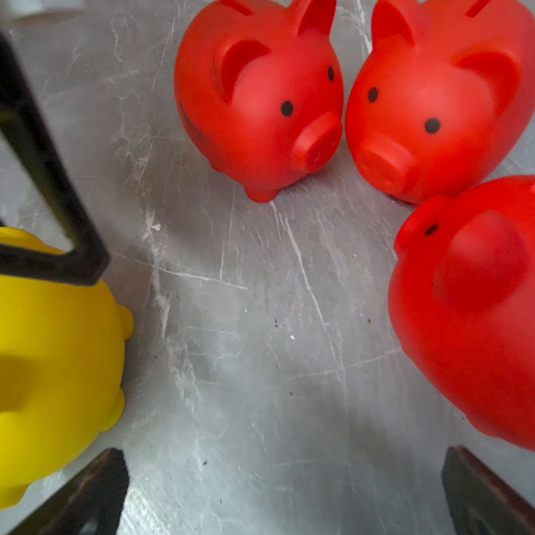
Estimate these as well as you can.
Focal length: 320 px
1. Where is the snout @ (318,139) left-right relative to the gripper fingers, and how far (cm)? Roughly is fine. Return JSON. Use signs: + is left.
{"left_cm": -2}
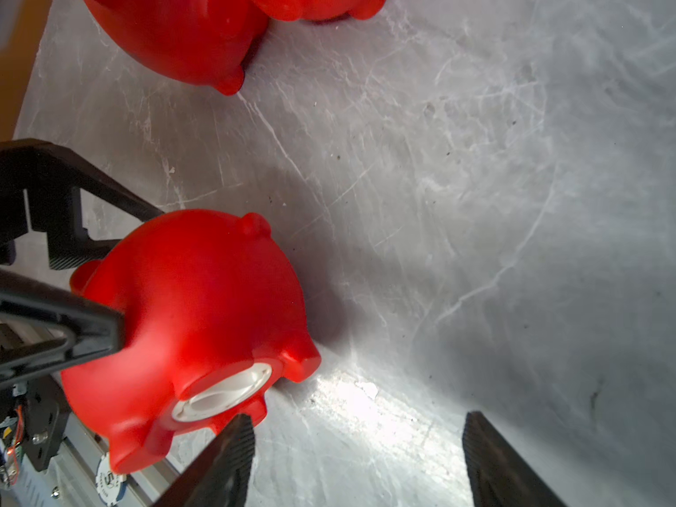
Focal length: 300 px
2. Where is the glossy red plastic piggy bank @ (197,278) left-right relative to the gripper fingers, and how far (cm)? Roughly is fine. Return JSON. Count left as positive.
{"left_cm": 7}
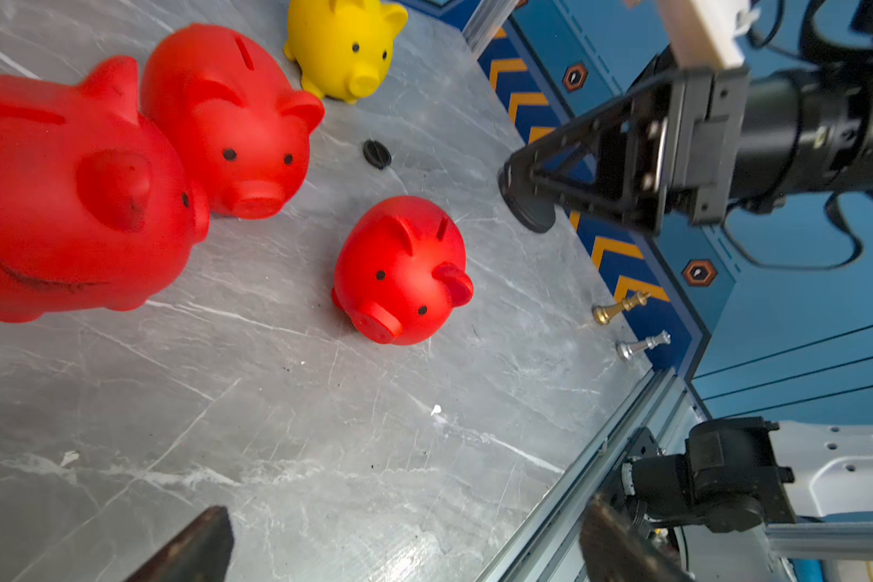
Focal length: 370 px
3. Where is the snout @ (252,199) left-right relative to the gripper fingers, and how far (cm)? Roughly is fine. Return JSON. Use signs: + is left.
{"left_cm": 10}
